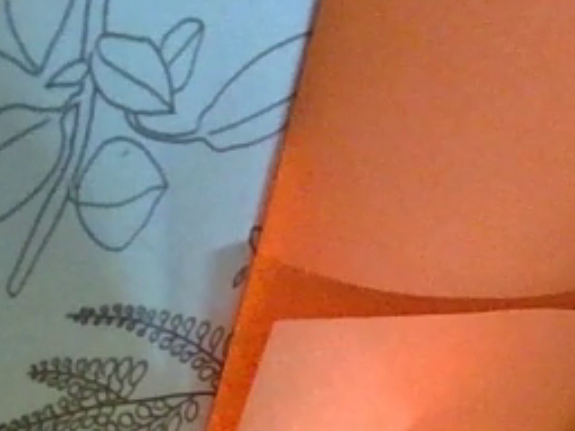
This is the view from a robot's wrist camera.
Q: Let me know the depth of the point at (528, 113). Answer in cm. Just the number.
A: 9.9
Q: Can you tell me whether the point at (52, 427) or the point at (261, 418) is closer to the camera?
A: point at (52, 427)
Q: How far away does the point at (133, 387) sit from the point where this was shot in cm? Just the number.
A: 8.0
